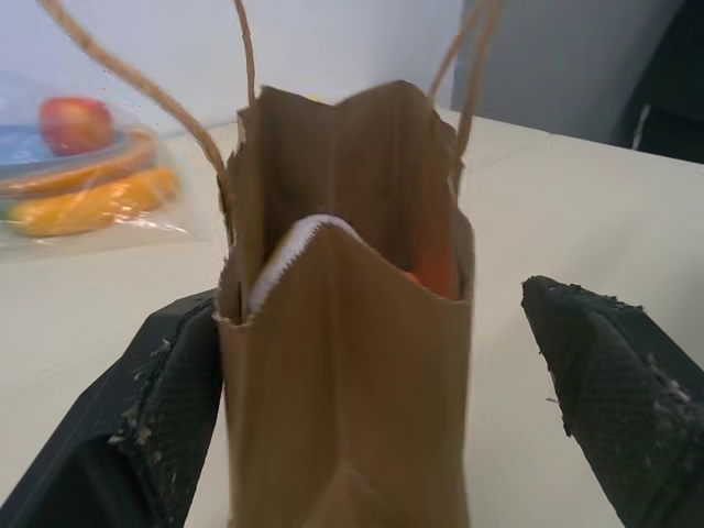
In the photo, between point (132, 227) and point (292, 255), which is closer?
point (292, 255)

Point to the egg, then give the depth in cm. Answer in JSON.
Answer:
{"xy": [288, 249], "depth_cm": 8.8}

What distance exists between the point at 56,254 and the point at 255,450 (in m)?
0.375

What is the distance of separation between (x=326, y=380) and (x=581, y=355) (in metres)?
0.057

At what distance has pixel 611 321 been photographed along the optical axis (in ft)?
0.235

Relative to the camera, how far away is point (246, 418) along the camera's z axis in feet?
0.256

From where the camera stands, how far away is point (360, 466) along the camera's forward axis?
0.123m

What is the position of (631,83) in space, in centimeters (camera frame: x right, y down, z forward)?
(56.8, -37.4, 87.6)

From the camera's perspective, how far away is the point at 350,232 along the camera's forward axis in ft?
0.302

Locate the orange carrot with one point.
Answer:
(411,277)

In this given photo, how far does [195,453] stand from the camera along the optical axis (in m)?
0.071

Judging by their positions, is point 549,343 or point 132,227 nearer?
point 549,343

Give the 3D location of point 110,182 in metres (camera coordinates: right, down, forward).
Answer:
(-0.220, -0.079, 0.402)

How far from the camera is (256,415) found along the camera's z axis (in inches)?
3.13

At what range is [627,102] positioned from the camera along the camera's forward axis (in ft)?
2.932

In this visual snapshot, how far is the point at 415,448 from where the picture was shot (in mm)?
110

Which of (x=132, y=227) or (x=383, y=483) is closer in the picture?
(x=383, y=483)

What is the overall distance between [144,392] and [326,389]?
0.055 m

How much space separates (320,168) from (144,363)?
2.83 inches
